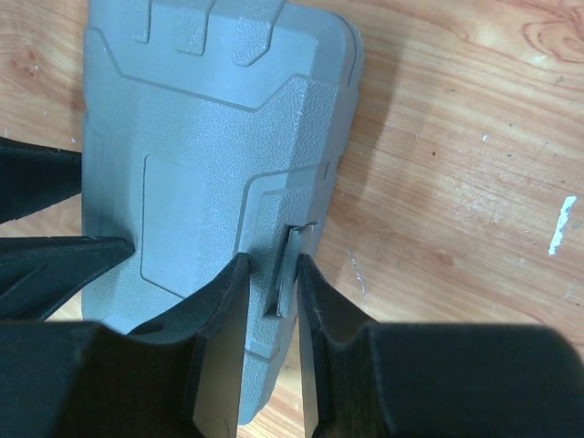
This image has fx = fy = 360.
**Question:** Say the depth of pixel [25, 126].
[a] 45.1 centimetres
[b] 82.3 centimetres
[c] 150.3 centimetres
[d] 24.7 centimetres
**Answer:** d

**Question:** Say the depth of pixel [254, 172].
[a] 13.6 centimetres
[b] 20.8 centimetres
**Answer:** a

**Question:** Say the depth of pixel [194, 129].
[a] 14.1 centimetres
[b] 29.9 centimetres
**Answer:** a

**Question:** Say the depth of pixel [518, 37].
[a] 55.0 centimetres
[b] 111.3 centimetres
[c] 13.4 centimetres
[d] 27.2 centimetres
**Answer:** c

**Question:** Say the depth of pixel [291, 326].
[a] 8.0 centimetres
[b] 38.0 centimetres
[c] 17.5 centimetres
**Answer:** c

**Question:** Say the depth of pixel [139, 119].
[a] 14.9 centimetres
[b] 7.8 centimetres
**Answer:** a

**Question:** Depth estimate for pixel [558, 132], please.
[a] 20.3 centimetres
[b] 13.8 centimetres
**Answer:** b

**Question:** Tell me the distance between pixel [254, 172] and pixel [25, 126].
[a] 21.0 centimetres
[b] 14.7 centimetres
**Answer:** a

